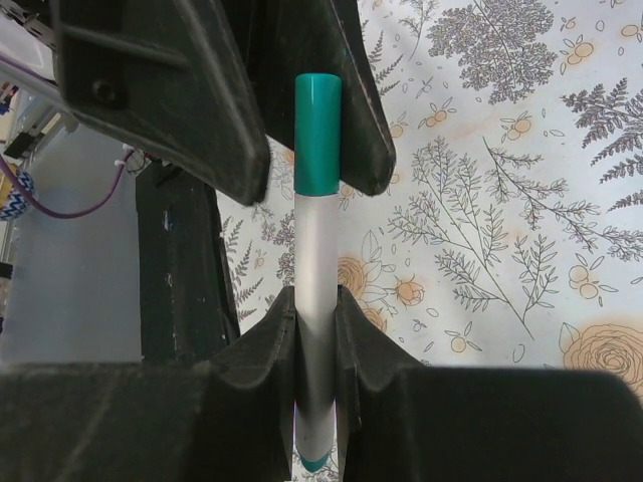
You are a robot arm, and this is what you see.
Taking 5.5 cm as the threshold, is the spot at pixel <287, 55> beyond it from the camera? yes
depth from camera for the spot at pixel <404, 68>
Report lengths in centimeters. 33.3 cm
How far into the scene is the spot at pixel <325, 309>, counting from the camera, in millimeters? 114 mm
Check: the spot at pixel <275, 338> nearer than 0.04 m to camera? no
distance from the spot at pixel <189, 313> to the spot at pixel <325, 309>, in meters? 0.312 m
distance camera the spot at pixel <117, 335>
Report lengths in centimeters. 45.6 cm
